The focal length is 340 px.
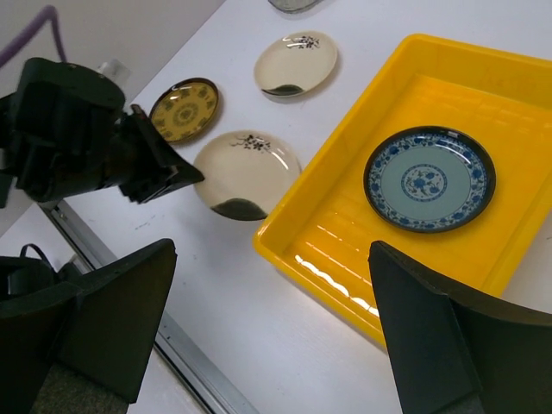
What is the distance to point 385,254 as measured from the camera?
12.5 cm

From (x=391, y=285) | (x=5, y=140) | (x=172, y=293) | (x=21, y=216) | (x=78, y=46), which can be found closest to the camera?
(x=391, y=285)

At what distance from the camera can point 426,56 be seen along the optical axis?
1.546 ft

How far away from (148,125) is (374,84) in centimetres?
29.1

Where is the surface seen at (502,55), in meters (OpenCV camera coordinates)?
(0.266, -0.181, 0.406)

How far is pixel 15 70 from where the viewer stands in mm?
554

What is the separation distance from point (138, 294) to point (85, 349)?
0.030 m

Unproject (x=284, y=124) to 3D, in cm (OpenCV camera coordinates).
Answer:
(0.1, -13.0, 55.0)

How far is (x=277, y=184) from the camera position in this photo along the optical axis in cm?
48.8

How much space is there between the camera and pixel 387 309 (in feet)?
0.400

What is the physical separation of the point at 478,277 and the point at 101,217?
1.915 feet

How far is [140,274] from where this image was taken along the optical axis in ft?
0.376

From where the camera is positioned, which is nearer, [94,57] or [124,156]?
[124,156]

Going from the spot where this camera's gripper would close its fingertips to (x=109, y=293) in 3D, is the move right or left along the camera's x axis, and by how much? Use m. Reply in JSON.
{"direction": "left", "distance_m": 0.043}

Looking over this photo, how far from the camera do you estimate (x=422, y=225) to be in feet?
1.310

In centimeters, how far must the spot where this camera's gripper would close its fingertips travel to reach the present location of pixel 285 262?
23.7

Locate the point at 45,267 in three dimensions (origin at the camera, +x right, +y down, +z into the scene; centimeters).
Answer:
(-31.2, 8.3, 43.8)

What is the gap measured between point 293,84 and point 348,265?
0.327m

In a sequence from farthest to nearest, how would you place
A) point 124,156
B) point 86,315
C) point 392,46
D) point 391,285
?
point 392,46 → point 124,156 → point 391,285 → point 86,315

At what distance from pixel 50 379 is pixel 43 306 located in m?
0.016

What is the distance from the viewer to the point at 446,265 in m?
0.380

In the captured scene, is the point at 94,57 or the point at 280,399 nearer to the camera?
the point at 280,399

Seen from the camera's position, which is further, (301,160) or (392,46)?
(392,46)

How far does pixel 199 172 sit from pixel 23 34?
0.386 m

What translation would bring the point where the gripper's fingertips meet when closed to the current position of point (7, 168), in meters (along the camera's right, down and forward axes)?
(-0.209, -0.047, 0.111)

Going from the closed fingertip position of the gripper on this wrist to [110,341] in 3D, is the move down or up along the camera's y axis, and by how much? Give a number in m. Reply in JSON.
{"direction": "down", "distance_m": 0.020}

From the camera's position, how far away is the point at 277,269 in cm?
44.6
